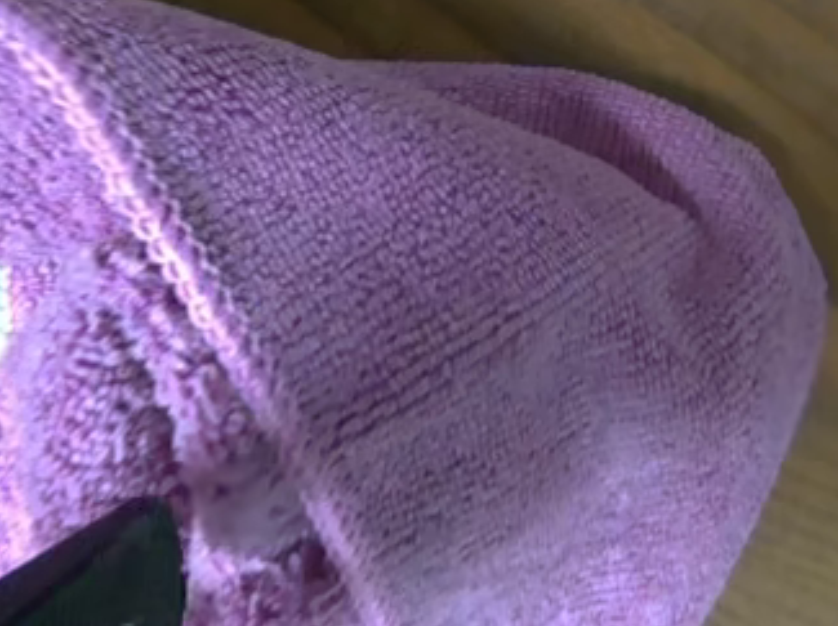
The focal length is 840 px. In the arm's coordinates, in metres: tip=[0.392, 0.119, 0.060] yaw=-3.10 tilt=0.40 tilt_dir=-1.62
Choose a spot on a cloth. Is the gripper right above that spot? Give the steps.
Cloth: at (437, 313)
Going straight down, the gripper lands at: (502, 541)
Gap right in the image ≈ -0.008 m
Gap up in the image ≈ 0.027 m
Image right, in the arm's axes = (cos(yaw), sin(yaw)) = (cos(-3.10), sin(-3.10)) = (-0.999, -0.042)
Image up, in the arm's axes = (-sin(yaw), cos(yaw)) = (0.042, -0.999)
Move = gap right × image right + gap up × image up = -0.008 × (-0.999, -0.042) + 0.027 × (0.042, -0.999) = (0.009, -0.027) m
Target = tip + move = (0.392, 0.119) + (0.009, -0.027) = (0.401, 0.092) m
Length of the move = √(0.009² + (-0.027)²) = 0.028 m
Lined up (within 0.02 m)? 0.028 ≥ 0.02, so no
